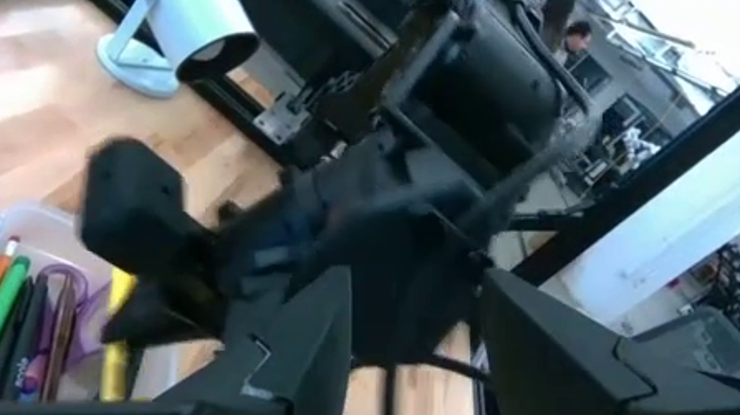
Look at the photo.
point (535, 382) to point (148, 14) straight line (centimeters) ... 69.9
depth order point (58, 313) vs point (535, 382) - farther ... point (58, 313)
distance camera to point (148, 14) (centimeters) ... 65.3
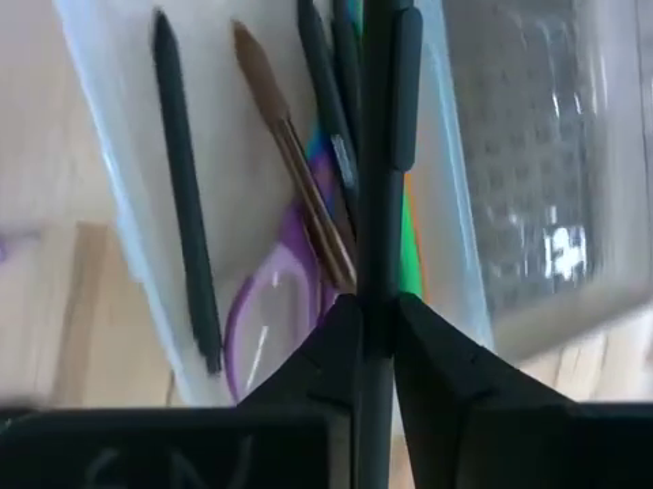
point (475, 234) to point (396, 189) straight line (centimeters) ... 13.9
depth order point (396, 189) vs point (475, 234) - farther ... point (475, 234)
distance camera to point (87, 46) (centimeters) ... 15.8
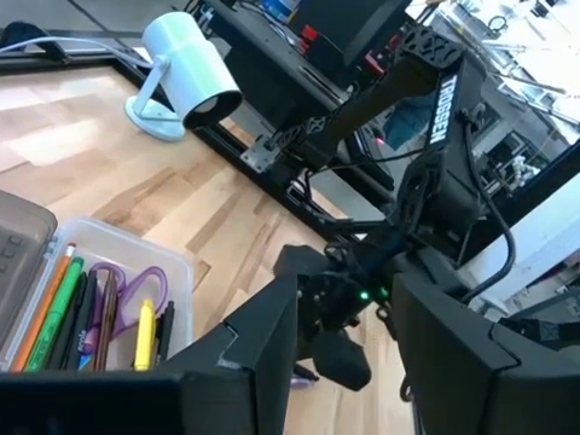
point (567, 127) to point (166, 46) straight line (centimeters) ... 438.2
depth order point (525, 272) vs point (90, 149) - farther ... point (525, 272)
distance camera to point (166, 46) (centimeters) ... 64.7
